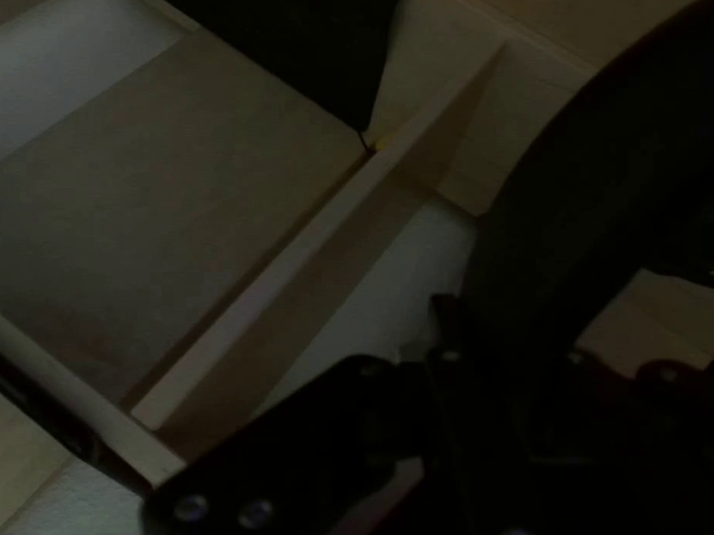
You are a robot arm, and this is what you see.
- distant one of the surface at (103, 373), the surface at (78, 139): the surface at (78, 139)
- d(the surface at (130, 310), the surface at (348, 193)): 13.5 in
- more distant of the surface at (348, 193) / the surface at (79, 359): the surface at (79, 359)
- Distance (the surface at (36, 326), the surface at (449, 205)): 20.0 in
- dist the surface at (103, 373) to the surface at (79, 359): 1.2 in
